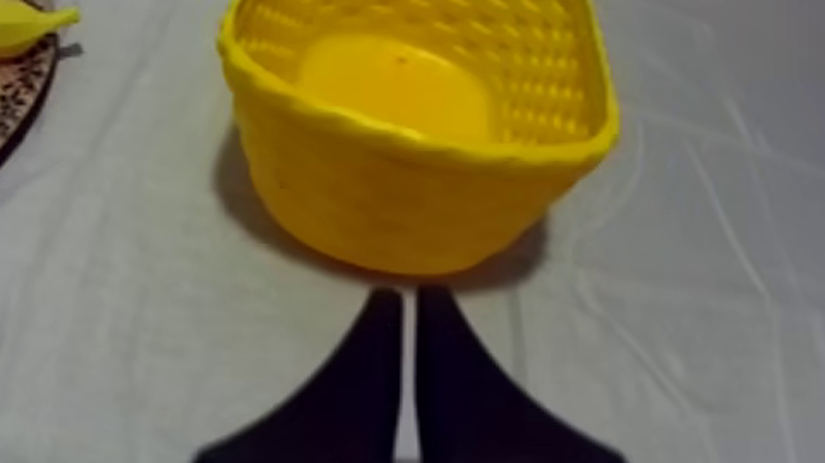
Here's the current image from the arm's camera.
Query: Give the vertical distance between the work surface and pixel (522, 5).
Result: 2.5 inches
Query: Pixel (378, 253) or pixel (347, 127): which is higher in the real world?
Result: Pixel (347, 127)
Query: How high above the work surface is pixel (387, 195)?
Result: 2.6 inches
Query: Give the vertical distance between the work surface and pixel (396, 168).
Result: 3.3 inches
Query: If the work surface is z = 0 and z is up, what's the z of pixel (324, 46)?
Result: 0.0 inches
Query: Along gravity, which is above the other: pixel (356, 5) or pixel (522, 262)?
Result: Pixel (356, 5)
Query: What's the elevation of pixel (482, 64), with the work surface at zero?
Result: 0.6 inches
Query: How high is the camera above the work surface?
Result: 10.3 inches
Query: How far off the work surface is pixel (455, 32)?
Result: 1.0 inches
